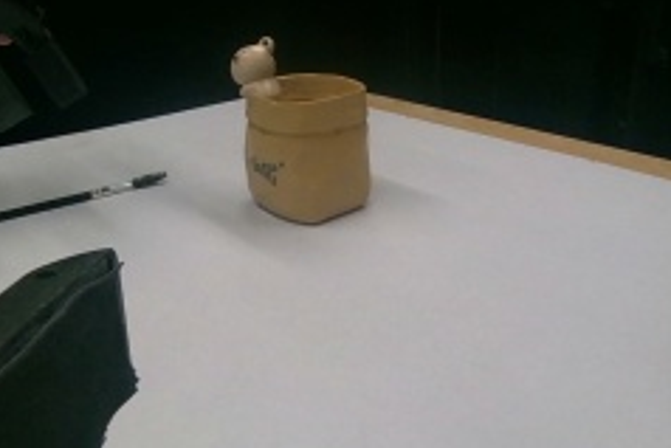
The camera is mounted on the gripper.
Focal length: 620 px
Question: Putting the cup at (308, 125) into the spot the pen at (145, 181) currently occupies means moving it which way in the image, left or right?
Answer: left

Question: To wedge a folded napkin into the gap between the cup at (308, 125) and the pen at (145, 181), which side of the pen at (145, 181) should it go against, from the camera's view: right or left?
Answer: right

